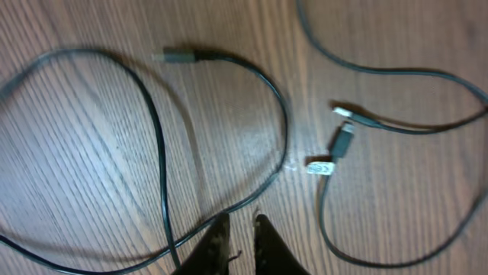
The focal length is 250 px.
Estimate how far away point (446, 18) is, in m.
0.175
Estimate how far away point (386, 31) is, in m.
0.178
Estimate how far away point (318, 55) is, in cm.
18.3
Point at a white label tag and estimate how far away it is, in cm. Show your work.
Location: (317, 167)
Endpoints: (307, 168), (333, 168)
Size in the image = 333 - 307 = 26 px
Actual size: about 2.1 cm
Depth = focal length * actual size / size in the image = 250 * 2.1 / 26 = 20.2 cm
